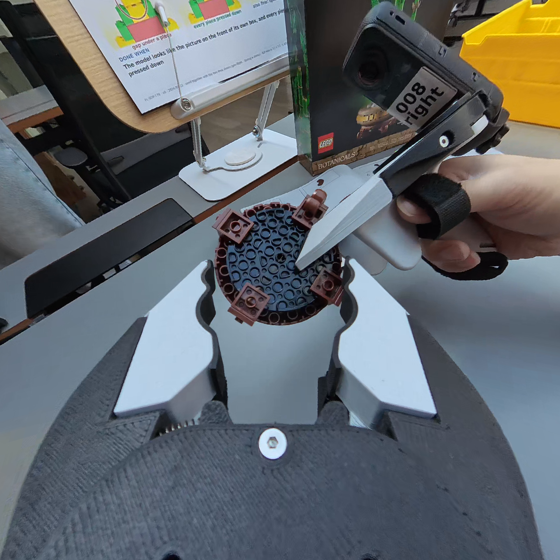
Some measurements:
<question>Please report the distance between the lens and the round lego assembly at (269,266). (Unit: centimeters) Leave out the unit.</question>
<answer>13.7</answer>
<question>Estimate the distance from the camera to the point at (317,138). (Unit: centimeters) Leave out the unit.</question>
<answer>34.6</answer>
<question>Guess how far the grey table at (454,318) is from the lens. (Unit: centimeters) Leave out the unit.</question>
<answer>21.9</answer>
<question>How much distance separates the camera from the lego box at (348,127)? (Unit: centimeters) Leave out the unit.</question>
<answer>34.8</answer>
